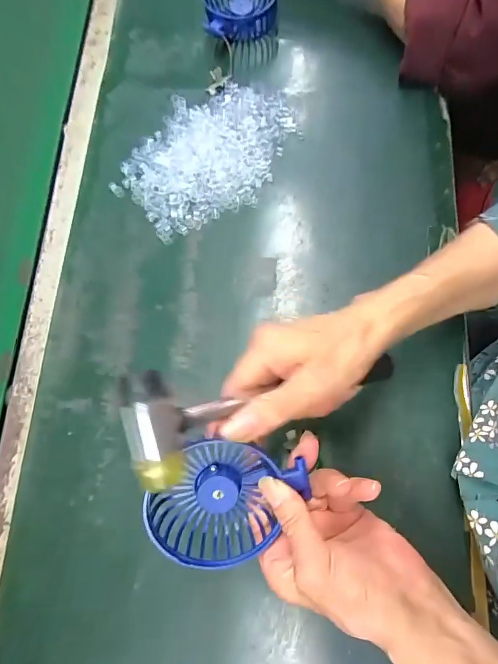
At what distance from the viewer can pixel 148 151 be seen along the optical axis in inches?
19.33

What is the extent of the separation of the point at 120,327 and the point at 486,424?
1.150ft

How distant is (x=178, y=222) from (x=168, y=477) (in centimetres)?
31.8

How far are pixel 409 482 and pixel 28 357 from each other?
0.38 m

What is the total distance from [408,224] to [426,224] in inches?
0.73

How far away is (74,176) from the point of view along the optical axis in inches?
19.91

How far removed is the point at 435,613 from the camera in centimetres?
19.8

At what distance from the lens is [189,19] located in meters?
0.71

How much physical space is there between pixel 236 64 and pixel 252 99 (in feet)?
0.21

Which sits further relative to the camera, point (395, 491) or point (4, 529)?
point (4, 529)

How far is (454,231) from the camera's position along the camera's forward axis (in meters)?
0.41

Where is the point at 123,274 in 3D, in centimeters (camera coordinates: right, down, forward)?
(-12.0, -4.9, 44.2)

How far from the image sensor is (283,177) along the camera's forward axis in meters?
0.47

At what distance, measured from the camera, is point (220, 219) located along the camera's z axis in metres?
0.46

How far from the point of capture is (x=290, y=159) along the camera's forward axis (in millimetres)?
480

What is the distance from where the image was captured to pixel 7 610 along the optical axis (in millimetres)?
316

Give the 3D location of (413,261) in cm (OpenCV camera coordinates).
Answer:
(17.8, -6.9, 41.2)

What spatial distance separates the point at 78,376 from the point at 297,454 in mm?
239

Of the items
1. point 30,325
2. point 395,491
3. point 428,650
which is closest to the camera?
point 428,650

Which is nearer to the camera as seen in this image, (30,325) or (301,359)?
(301,359)

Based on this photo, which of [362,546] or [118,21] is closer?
[362,546]

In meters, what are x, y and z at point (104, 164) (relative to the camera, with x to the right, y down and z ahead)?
(-0.149, -0.174, 0.502)

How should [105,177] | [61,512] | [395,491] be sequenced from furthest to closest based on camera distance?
[105,177] > [61,512] > [395,491]
